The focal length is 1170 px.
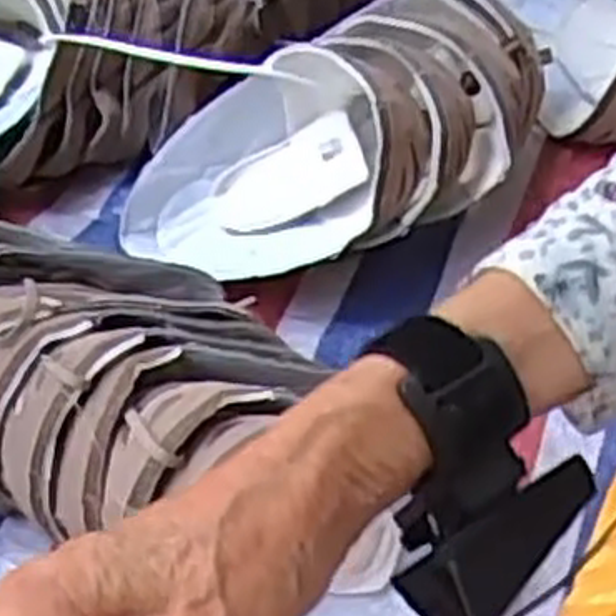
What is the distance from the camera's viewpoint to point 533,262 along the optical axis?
0.364m

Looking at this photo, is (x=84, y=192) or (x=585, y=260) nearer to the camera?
(x=585, y=260)

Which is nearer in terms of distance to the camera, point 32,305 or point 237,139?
point 32,305

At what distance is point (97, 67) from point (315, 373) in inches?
14.32

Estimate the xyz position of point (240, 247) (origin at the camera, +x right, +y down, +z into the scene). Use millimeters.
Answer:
(-57, -50, 977)

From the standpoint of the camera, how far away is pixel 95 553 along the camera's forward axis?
304mm

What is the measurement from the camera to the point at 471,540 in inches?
13.97

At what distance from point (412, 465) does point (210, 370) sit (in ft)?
1.482

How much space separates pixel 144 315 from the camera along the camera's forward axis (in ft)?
2.623

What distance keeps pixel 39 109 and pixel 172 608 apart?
754mm

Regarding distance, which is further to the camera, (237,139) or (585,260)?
(237,139)

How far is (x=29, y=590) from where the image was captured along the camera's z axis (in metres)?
0.296

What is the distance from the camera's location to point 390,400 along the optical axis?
0.336 metres

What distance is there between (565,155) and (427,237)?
21.7 cm

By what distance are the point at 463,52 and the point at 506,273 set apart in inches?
26.19

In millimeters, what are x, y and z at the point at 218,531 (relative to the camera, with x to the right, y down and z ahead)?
(-24, 59, 306)

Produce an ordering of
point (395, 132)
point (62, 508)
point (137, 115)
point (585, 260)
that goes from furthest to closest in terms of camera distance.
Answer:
point (137, 115) → point (395, 132) → point (62, 508) → point (585, 260)

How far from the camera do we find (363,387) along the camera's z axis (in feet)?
1.115

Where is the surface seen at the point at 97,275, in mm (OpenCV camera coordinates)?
(-156, -24, 861)

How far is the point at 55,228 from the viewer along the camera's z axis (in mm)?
1010

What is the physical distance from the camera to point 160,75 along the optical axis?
3.341ft

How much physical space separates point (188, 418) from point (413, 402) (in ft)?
1.322

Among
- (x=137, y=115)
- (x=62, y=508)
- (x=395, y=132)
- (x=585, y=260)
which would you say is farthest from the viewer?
(x=137, y=115)
